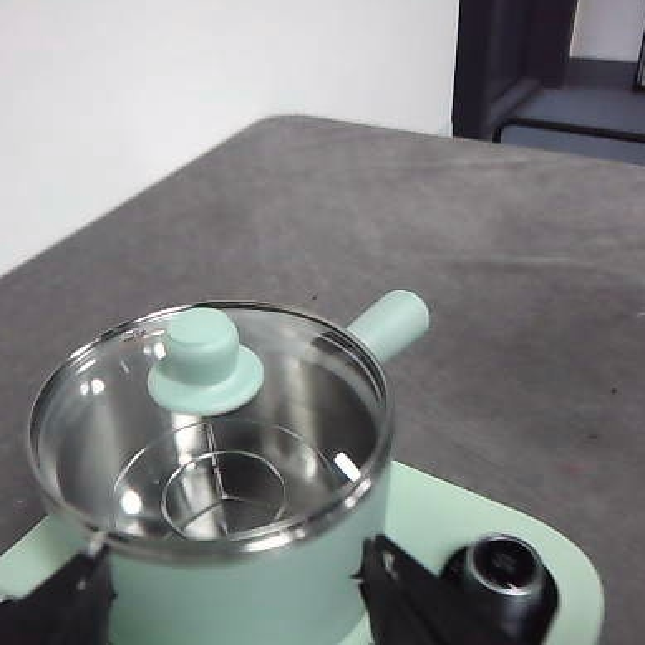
**Question:** How long is the lid @ (227, 460) from one end to the other? Tell me briefly.
**Answer:** About 153 mm, I think.

